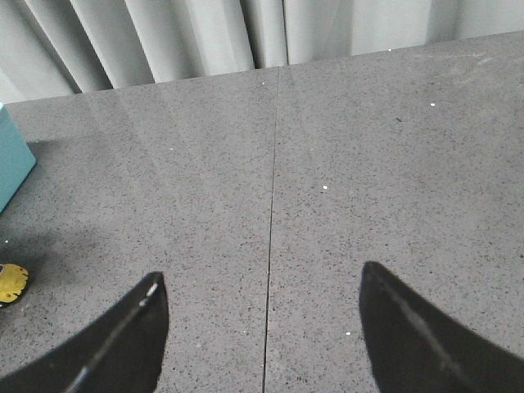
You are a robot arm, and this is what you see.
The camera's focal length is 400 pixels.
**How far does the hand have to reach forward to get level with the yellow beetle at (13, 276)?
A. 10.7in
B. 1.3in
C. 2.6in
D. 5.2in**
A

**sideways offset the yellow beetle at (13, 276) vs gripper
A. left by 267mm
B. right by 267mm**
A

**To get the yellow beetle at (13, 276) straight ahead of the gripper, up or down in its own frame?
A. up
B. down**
B

